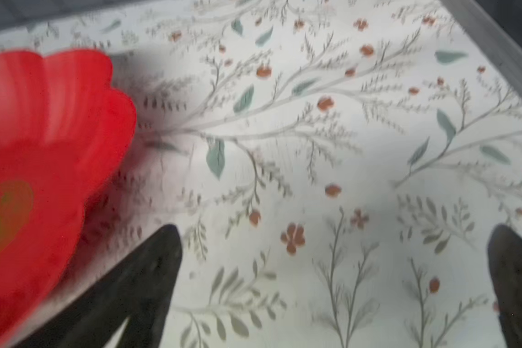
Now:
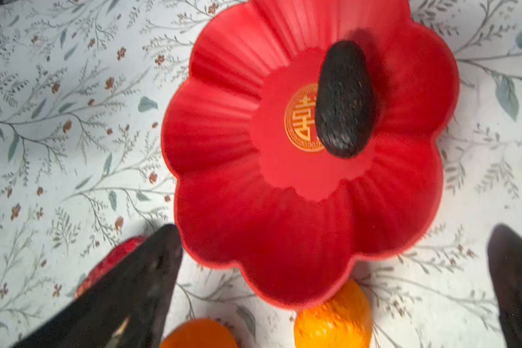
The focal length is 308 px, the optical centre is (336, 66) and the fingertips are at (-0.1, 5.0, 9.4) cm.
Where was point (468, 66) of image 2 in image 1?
[187, 136]
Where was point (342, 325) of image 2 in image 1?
out of view
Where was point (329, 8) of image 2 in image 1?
[43, 94]
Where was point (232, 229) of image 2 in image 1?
out of view
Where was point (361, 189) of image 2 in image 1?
[9, 305]
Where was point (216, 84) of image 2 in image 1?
out of view
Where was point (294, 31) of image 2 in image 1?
out of view
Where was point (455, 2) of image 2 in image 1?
[189, 82]
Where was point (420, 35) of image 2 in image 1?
[111, 100]
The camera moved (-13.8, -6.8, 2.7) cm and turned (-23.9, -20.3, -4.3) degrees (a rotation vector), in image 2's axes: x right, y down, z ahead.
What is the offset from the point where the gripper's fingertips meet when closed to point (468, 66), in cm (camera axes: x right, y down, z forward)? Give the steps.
Match in image 1: (187, 136)
Lens distortion: small
Corrected for the turn = (187, 136) rotated by (23.9, 20.3, 4.3) degrees = (308, -3)
Shift in x = 308 - 468 = -160 px
Pixels from centre = 308 - 336 = -28 px
Depth = (focal length * move right - pixels from centre * move ahead) / shift = (308 * (-13.8) - (-28) * 2.7) / (-160) = (-4250.4 - (-75.6)) / (-160) = -4174.8 / (-160) = 26.1 cm
Right of the camera = (x - centre x) * depth / focal length = (468 - 336) * 26.1 / 308 = 11.2 cm
Down from the camera = (y - centre y) * depth / focal length = (66 - 66) * 26.1 / 308 = 0.0 cm
Offset = (right, down, depth) - fingertips = (11.2, 0.0, 26.1) - (-0.1, 5.0, 9.4) = (11.3, -5.0, 16.7) cm
Is that point where the fingertips would close? no
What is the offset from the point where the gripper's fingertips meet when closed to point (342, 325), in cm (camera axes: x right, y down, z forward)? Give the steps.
Match in image 1: out of view, so can't triangulate
Depth ≈ 18.7 cm
Right of the camera ≈ 0.4 cm
Down from the camera ≈ 14.7 cm
Offset = (right, down, depth) - fingertips = (0.4, 14.7, 18.7) - (-0.1, 5.0, 9.4) = (0.5, 9.7, 9.3) cm
Is that point where the fingertips would close? no
